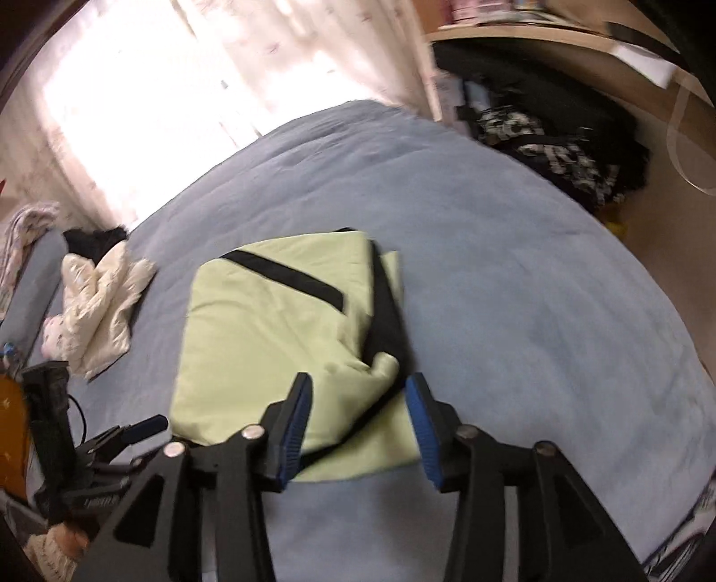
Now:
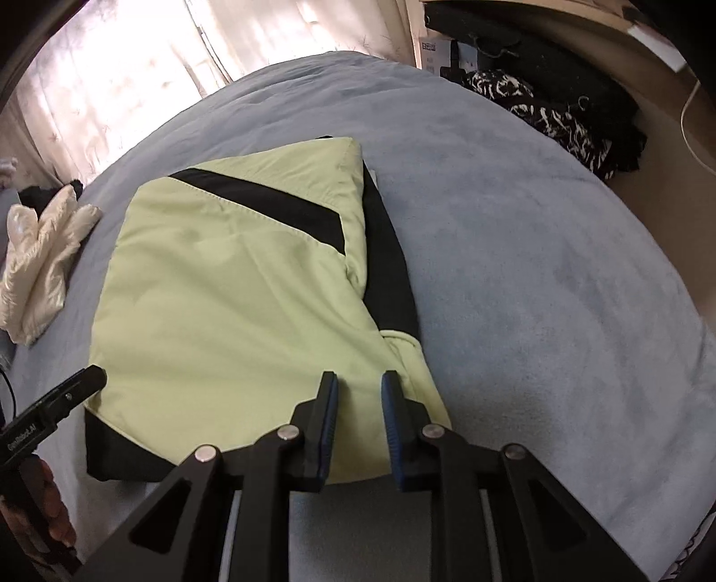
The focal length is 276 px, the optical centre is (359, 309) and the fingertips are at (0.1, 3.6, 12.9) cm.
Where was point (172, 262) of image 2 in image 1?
[232, 328]
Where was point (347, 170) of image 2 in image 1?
[358, 262]
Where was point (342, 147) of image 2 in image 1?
[354, 242]
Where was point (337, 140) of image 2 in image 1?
[352, 235]
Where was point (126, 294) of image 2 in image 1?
[199, 353]
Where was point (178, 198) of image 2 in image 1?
[233, 277]
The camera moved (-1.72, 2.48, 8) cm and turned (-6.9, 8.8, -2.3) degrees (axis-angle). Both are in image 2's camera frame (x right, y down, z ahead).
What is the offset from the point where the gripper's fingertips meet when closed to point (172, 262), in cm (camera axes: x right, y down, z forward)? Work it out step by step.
Same point in image 1: (232, 328)
Lens distortion: too large to triangulate
Depth by eye ≈ 18.2 cm
Right of the camera ≈ -15.0 cm
Down from the camera ≈ -3.8 cm
Offset = (right, down, depth) - fingertips = (-15.0, -3.8, 18.2) - (0.1, 3.6, 12.9) = (-15.1, -7.4, 5.3) cm
Between the fingers? no
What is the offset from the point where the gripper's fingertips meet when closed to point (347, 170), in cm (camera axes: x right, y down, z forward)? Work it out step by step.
Same point in image 1: (358, 262)
Lens distortion: too large to triangulate
Depth by eye ≈ 19.6 cm
Right of the camera ≈ -0.9 cm
Down from the camera ≈ -10.8 cm
Offset = (right, down, depth) - fingertips = (-0.9, -10.8, 19.6) - (0.1, 3.6, 12.9) = (-1.0, -14.4, 6.7) cm
Between the fingers? no
